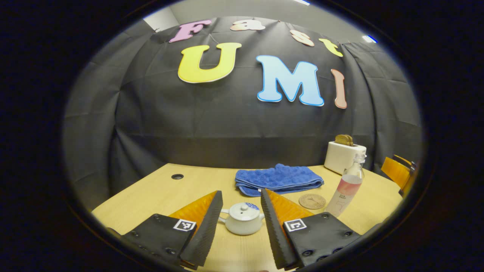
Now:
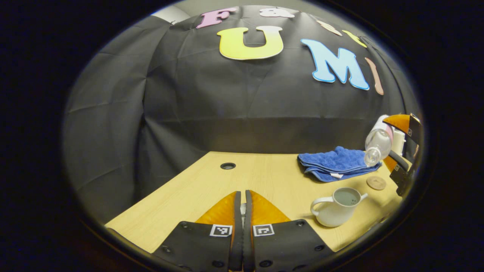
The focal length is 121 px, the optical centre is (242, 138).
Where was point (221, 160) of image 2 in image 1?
[173, 171]
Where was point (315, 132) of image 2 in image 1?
[256, 149]
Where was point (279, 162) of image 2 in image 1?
[220, 175]
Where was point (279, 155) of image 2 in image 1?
[224, 169]
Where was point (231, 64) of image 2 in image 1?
[185, 86]
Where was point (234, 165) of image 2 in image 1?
[182, 176]
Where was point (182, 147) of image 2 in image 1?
[145, 158]
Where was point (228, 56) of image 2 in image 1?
[183, 79]
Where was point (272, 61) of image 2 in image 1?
[223, 82]
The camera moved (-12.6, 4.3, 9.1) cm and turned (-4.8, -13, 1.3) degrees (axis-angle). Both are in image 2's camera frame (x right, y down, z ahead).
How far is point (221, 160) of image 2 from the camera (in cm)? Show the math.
Same point in image 1: (173, 171)
Lens distortion: too large to triangulate
Depth by eye ~ 51.2 cm
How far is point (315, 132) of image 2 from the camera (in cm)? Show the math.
Same point in image 1: (256, 149)
Lens distortion: too large to triangulate
Depth by eye ~ 47.6 cm
